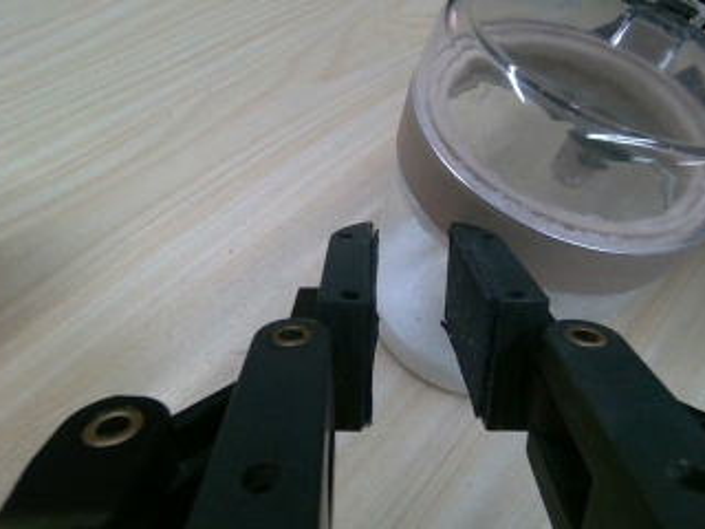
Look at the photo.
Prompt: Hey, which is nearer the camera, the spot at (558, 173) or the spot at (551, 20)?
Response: That would be the spot at (558, 173).

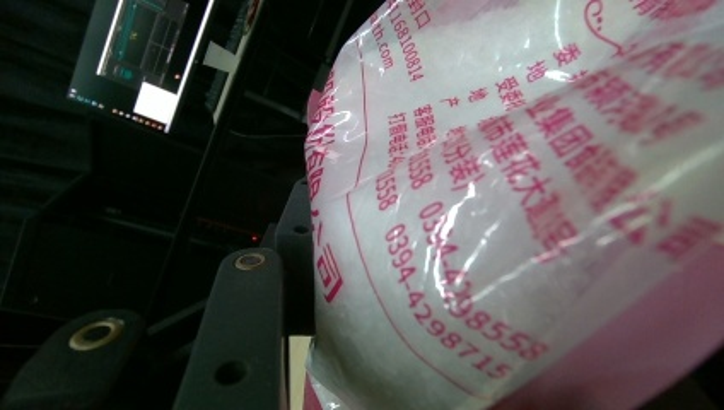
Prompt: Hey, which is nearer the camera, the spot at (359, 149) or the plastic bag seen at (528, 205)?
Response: That would be the plastic bag seen at (528, 205).

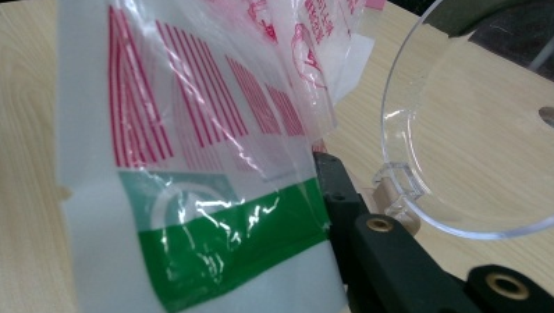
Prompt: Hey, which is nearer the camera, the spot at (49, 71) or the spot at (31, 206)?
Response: That would be the spot at (31, 206).

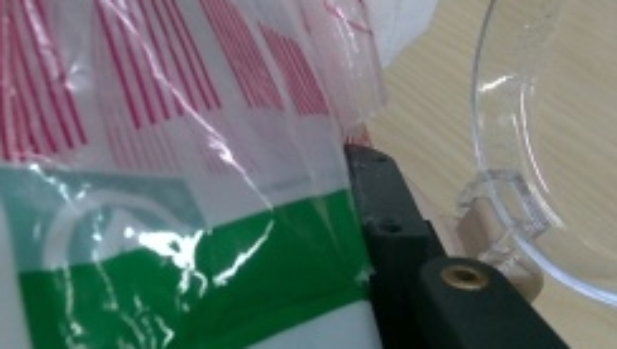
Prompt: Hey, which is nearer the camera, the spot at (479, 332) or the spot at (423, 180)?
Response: That would be the spot at (479, 332).

